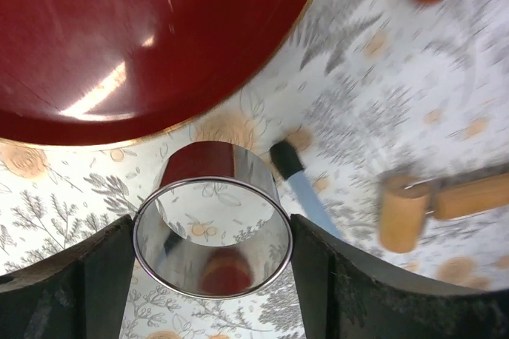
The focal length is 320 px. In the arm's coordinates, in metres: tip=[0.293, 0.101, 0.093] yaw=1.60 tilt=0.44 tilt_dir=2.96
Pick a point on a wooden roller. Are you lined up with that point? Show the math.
Wooden roller: at (496, 192)
Going straight down, the gripper lands at: (201, 150)
Error right in the picture ≈ 0.234 m
Error up in the picture ≈ -0.038 m
Picture right, in the arm's axes = (cos(yaw), sin(yaw)) = (cos(1.60), sin(1.60)) = (-0.029, 1.000)
Picture up, in the arm's axes = (-sin(yaw), cos(yaw)) = (-1.000, -0.029)
Move = error right * picture right + error up * picture up = 0.234 * (-0.029, 1.000) + (-0.038) * (-1.000, -0.029) = (0.031, 0.235) m
Target = tip + move = (0.293, 0.101) + (0.031, 0.235) = (0.324, 0.336) m
Length of the move = sqrt(0.031^2 + 0.235^2) = 0.237 m
Lined up (within 0.02 m)? 0.237 >= 0.02, so no
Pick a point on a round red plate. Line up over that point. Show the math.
Round red plate: at (48, 72)
Going straight down, the gripper lands at: (201, 150)
Error right in the picture ≈ -0.094 m
Error up in the picture ≈ 0.057 m
Picture right, in the arm's axes = (cos(yaw), sin(yaw)) = (cos(1.60), sin(1.60)) = (-0.029, 1.000)
Picture up, in the arm's axes = (-sin(yaw), cos(yaw)) = (-1.000, -0.029)
Move = error right * picture right + error up * picture up = -0.094 * (-0.029, 1.000) + 0.057 * (-1.000, -0.029) = (-0.054, -0.096) m
Target = tip + move = (0.293, 0.101) + (-0.054, -0.096) = (0.239, 0.005) m
Length of the move = sqrt((-0.054)^2 + (-0.096)^2) = 0.110 m
Lined up already (within 0.02 m)? 0.110 >= 0.02, so no
